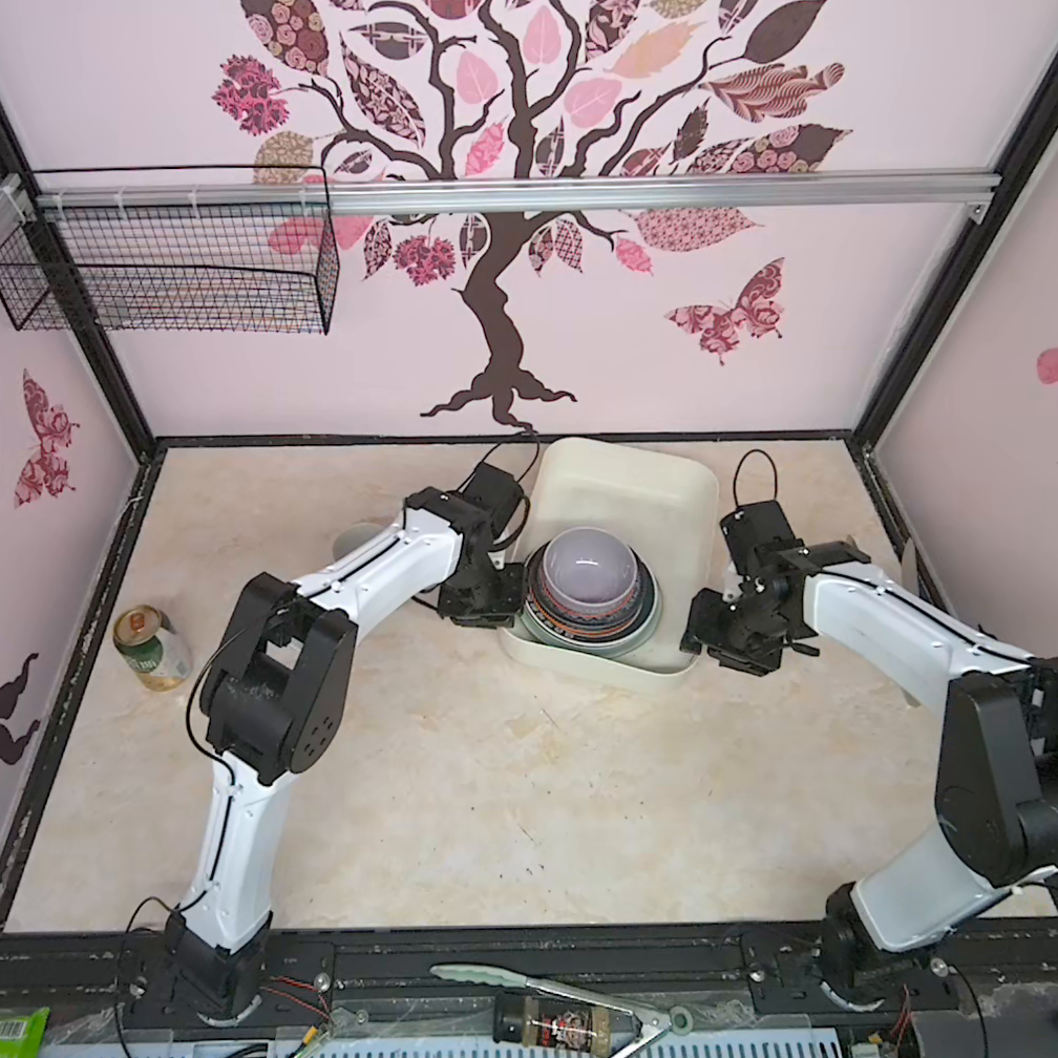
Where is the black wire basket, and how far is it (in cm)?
(111, 248), 95.3 cm
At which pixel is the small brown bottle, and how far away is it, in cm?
(525, 1019), 70.4 cm
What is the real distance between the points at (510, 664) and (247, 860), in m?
0.44
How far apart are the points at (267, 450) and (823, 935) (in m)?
0.97
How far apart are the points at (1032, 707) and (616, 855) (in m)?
0.47
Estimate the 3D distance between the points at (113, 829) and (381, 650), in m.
0.36
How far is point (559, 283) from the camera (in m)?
1.07
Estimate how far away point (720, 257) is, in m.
1.05
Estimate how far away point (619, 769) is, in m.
0.90
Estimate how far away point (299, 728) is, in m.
0.54
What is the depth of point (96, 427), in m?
1.13
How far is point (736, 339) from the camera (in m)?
1.16
